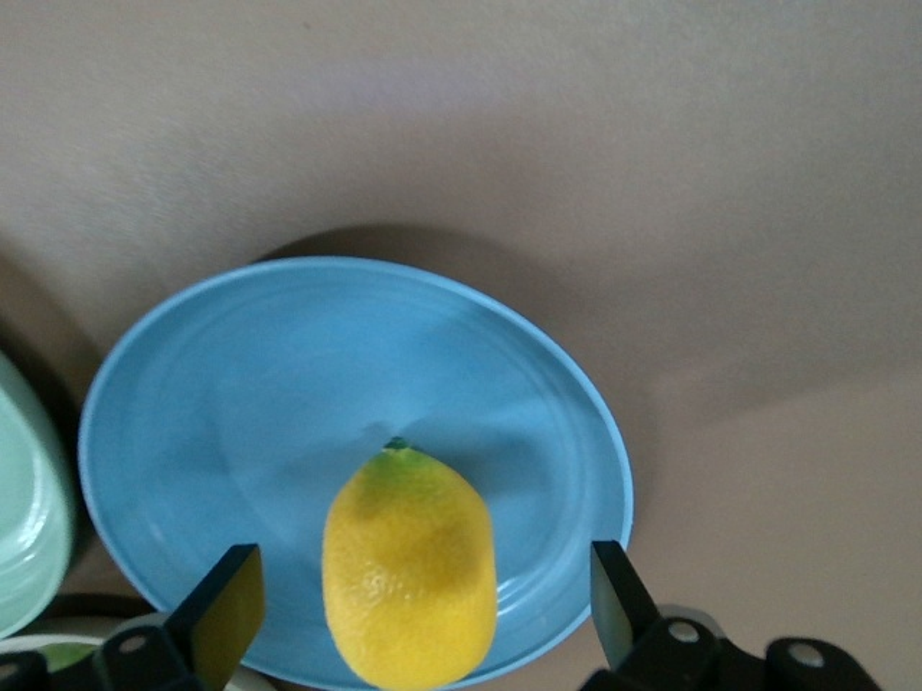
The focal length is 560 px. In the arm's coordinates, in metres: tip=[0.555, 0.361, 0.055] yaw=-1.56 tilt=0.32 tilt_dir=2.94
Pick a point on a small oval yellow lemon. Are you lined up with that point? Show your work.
Small oval yellow lemon: pixel (408, 565)
Spot straight below the gripper: (439, 474)
Gap right in the picture ≈ -0.008 m
Gap up in the picture ≈ -0.016 m
Picture right, in the arm's axes = (cos(yaw), sin(yaw)) = (cos(-1.56), sin(-1.56)) = (0.011, -1.000)
Picture up, in the arm's axes = (-sin(yaw), cos(yaw)) = (1.000, 0.011)
Move = gap right * picture right + gap up * picture up = -0.008 * (0.011, -1.000) + (-0.016) * (1.000, 0.011) = (-0.016, 0.008) m
New position = tip + move = (0.555, 0.361) + (-0.016, 0.008) = (0.539, 0.369) m
Distance to move = sqrt((-0.016)^2 + 0.008^2) = 0.018 m
Lined up (within 0.02 m)? 0.018 < 0.02, so yes
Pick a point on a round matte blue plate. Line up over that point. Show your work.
Round matte blue plate: pixel (218, 389)
Spot straight below the gripper: (439, 474)
Gap right in the picture ≈ -0.084 m
Gap up in the picture ≈ 0.023 m
Picture right, in the arm's axes = (cos(yaw), sin(yaw)) = (cos(-1.56), sin(-1.56)) = (0.011, -1.000)
Picture up, in the arm's axes = (-sin(yaw), cos(yaw)) = (1.000, 0.011)
Move = gap right * picture right + gap up * picture up = -0.084 * (0.011, -1.000) + 0.023 * (1.000, 0.011) = (0.022, 0.084) m
New position = tip + move = (0.555, 0.361) + (0.022, 0.084) = (0.577, 0.445) m
Distance to move = sqrt(0.022^2 + 0.084^2) = 0.087 m
Lined up before moving (within 0.02 m)? 0.087 >= 0.02, so no
